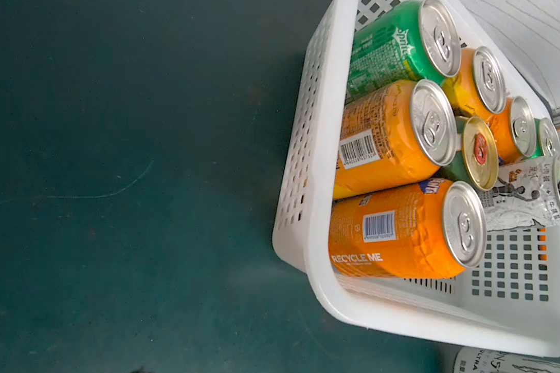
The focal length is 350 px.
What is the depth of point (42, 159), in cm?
18.8
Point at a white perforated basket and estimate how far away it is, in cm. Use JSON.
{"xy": [499, 306], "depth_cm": 38.8}
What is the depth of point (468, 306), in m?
0.407
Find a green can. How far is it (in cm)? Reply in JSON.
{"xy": [407, 45], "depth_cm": 23.2}
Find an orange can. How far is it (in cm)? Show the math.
Position in the image: (407, 231)
Edges: (407, 185), (407, 278)
Span in the image = 278 - 185 = 93 px
Physical span ≈ 6.0 cm
Depth = focal length * physical span / span in the image = 350 * 6.0 / 93 = 22.6 cm
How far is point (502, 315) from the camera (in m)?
0.384
